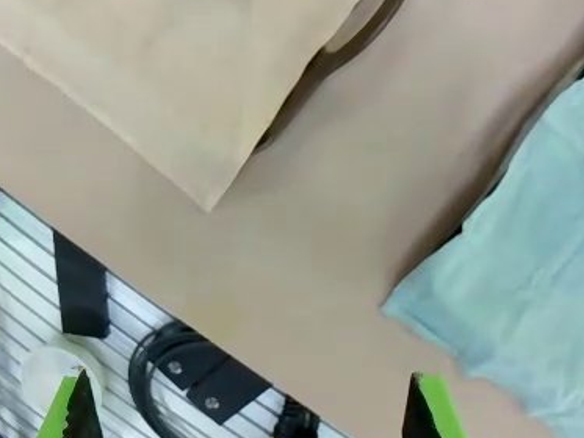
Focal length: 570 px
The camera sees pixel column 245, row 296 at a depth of forty-six centimetres.
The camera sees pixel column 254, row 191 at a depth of forty-three centimetres.
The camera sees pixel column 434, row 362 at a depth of forty-six centimetres.
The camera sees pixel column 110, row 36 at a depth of forty-one centimetres.
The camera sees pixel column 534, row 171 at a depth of thirty-nine centimetres.
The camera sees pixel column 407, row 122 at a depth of forty centimetres.
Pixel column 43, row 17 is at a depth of forty-one centimetres.
